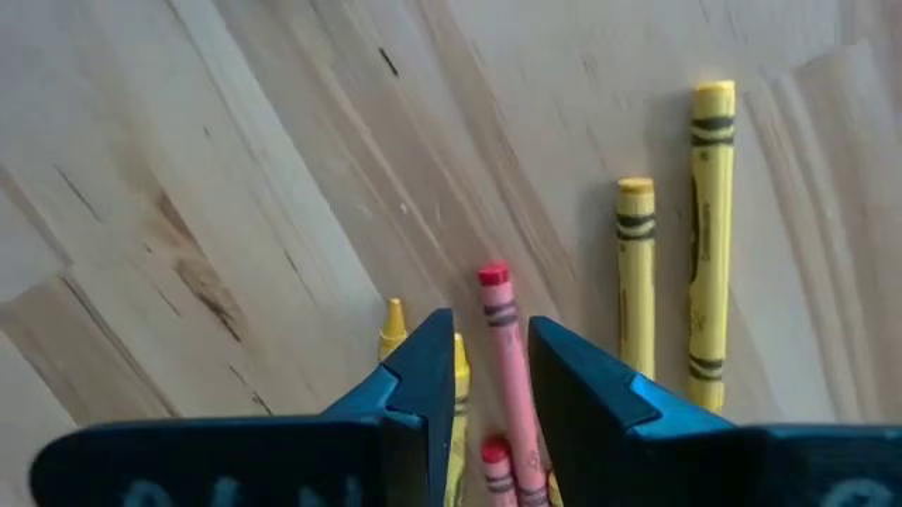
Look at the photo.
Between the red crayon near (496, 457) and the pink crayon near (499, 303), the one closer to the gripper's fingertips is the pink crayon.
Answer: to be horizontally centred in the photo, the yellow crayon near (715, 93) moves left.
In image terms, the vertical direction the pink crayon near (499, 303) must move to reach the yellow crayon near (715, 93) is up.
